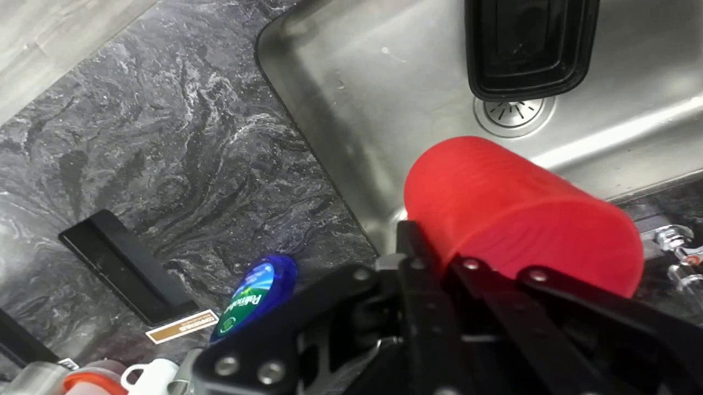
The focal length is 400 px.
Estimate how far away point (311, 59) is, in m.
0.62
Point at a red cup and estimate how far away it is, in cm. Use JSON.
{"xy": [498, 213], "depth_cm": 14.0}
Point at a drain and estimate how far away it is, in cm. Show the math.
Location: (511, 118)
Edges: (477, 118), (549, 117)
Size in pixels = √((549 − 477)² + (118 − 117)²) = 72 px
Physical size ≈ 10.8 cm
Distance = focal length × physical size ÷ size in pixels = 400 × 10.8 ÷ 72 = 60.0 cm
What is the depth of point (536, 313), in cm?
9.6
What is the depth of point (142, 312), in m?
0.85
